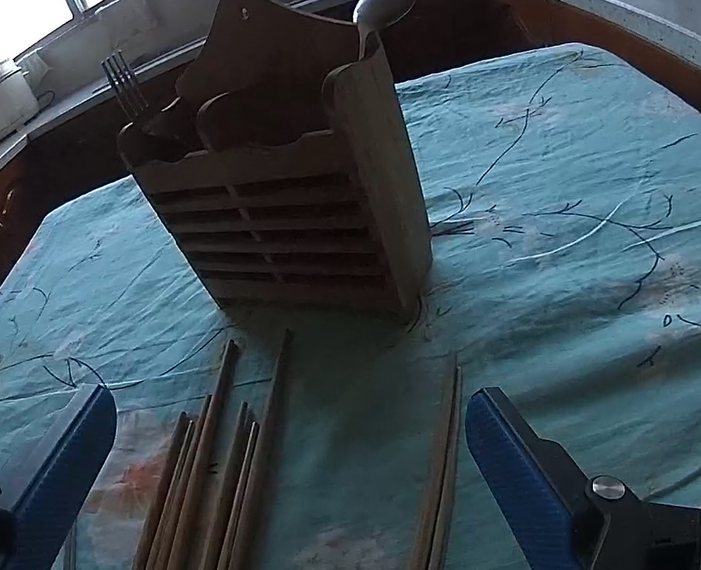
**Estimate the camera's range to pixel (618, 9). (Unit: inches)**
16.5 in.

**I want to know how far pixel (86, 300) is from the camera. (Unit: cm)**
38.3 cm.

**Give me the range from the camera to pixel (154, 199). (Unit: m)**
0.265 m.

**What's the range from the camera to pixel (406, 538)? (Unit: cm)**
17.2 cm.

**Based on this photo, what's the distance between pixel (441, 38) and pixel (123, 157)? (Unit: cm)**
107.5 cm.

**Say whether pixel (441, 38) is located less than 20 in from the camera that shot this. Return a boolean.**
False

